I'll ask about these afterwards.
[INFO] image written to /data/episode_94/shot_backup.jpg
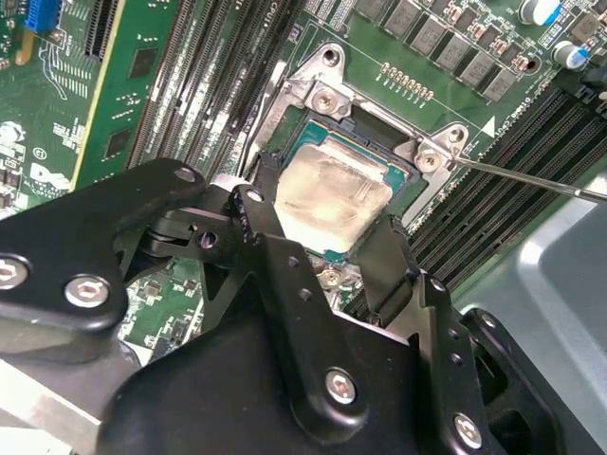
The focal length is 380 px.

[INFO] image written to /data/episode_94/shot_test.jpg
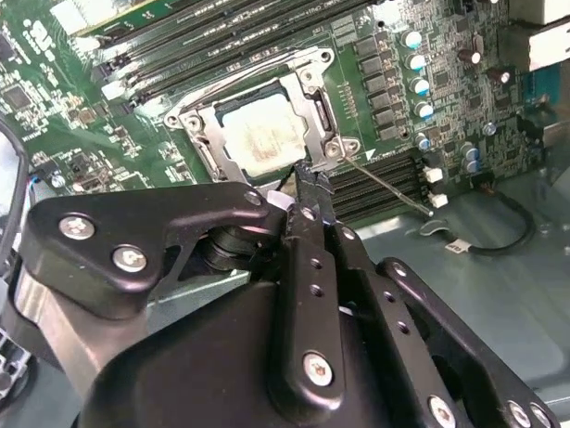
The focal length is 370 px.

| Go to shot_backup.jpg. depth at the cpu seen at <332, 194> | 14.8 centimetres |
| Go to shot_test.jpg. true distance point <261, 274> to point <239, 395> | 5.0 centimetres |
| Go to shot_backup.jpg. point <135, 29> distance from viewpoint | 10.0 centimetres |
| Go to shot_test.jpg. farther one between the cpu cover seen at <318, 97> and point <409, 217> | point <409, 217> |
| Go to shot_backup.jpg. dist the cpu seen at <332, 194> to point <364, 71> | 4.6 centimetres |
